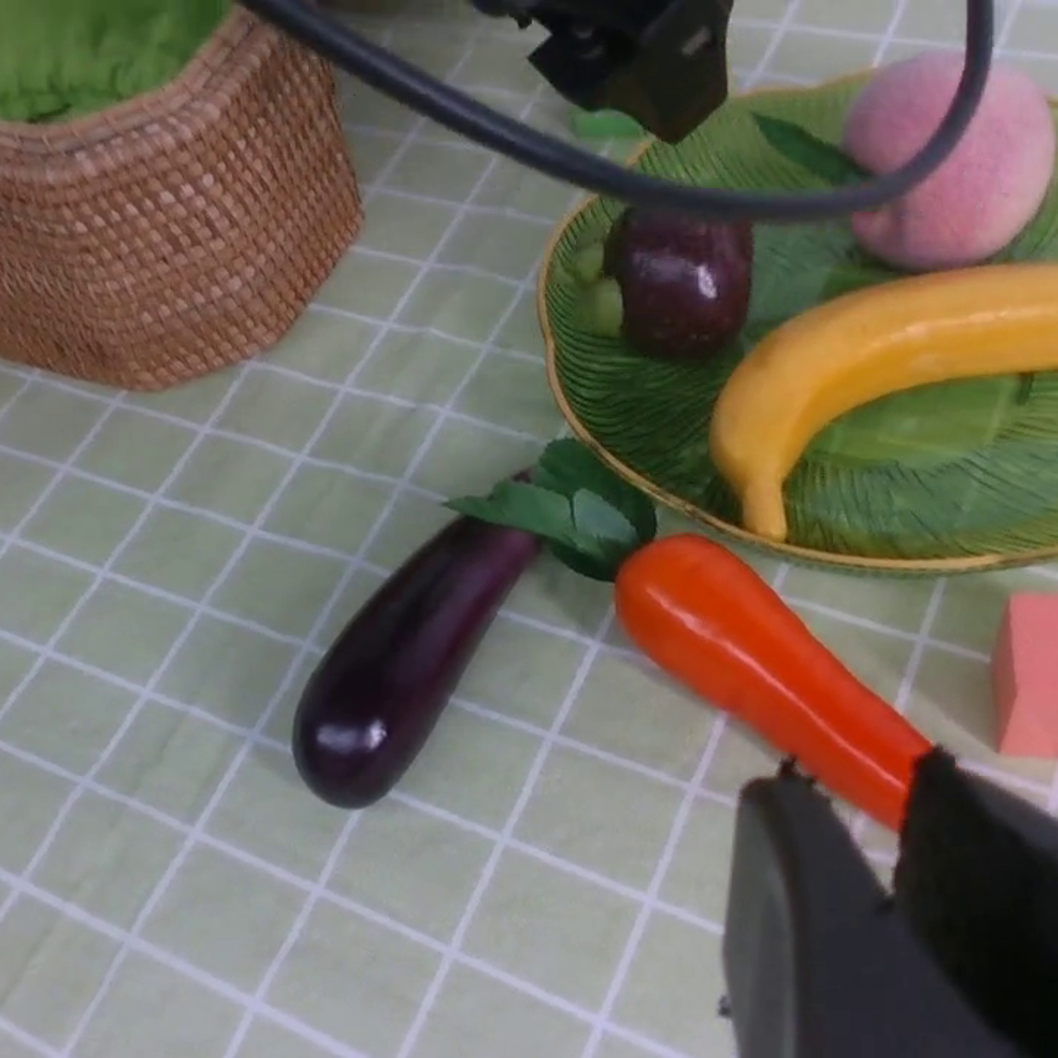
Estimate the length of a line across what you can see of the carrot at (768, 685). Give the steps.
Real size ~ 3.6 cm
Endpoints: (741, 722), (810, 630)
Size in the image = sqrt((810 - 741)**2 + (722 - 630)**2) = 115 px
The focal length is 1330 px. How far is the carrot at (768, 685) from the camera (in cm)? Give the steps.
Depth = focal length * real size / size in the image = 1330 * 3.6 / 115 = 41.6 cm
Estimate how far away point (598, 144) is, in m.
0.62
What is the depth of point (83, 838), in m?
0.46
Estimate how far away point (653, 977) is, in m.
0.39
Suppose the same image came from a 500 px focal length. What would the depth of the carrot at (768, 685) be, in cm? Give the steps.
Depth = focal length * real size / size in the image = 500 * 3.6 / 115 = 15.7 cm
